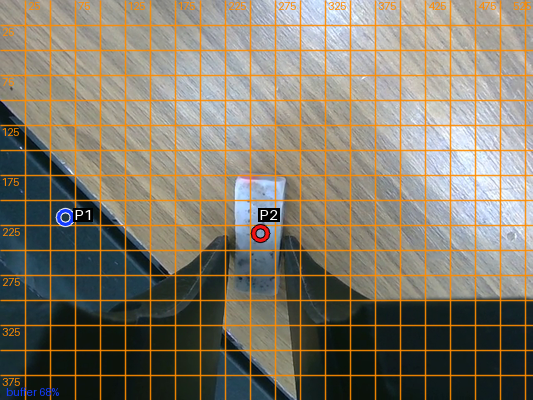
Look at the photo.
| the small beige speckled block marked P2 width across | 0.020 m. |
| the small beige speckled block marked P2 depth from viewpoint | 0.139 m. |
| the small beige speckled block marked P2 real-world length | 0.055 m. |
